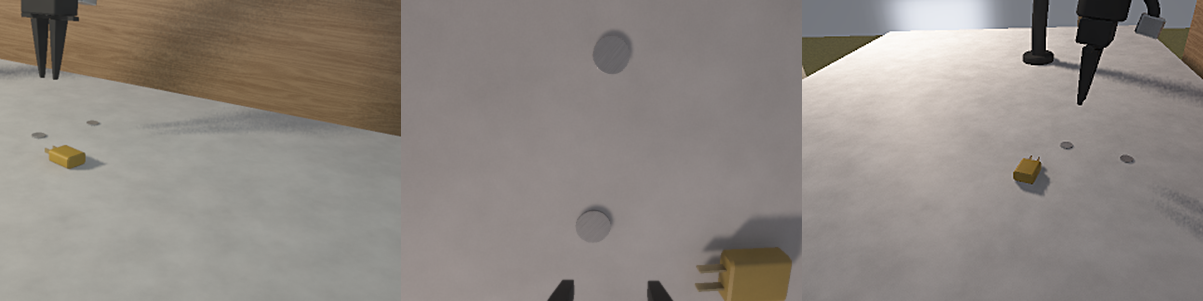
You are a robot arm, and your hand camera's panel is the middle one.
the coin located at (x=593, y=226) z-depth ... 0.193 m
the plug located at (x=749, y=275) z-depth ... 0.192 m
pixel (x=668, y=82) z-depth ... 0.178 m
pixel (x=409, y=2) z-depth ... 0.159 m
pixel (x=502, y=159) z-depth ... 0.181 m
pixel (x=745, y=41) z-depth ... 0.176 m
